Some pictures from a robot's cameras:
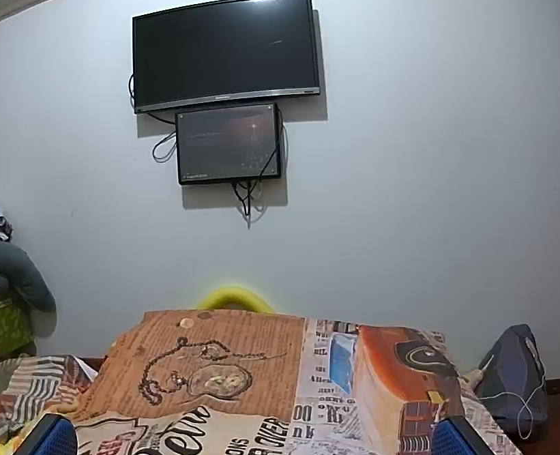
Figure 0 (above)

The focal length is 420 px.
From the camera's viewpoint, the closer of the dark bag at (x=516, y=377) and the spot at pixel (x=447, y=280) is the dark bag at (x=516, y=377).
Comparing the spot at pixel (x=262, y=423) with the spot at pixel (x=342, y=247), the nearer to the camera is the spot at pixel (x=262, y=423).
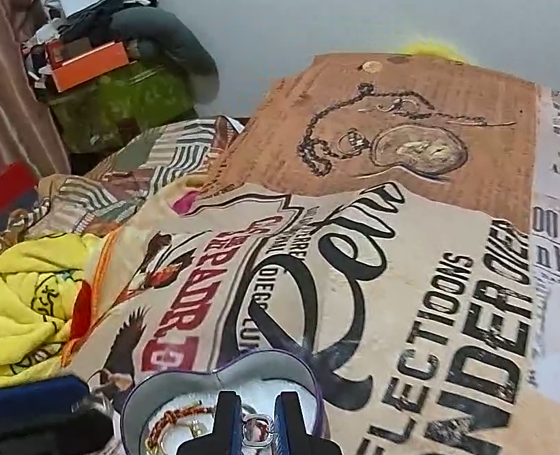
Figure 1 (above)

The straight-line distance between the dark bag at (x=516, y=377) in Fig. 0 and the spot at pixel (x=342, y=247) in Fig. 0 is 86 centimeters.
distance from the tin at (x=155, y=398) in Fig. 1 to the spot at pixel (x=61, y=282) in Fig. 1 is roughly 34 centimeters
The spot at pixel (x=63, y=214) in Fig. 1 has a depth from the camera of 81 centimeters.
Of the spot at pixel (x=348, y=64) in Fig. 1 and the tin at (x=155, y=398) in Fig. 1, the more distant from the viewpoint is the spot at pixel (x=348, y=64) in Fig. 1.
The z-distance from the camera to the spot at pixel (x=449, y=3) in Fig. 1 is 111 centimeters.
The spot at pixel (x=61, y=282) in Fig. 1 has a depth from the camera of 47 centimeters.
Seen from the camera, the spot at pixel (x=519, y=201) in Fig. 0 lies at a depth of 155 centimeters.
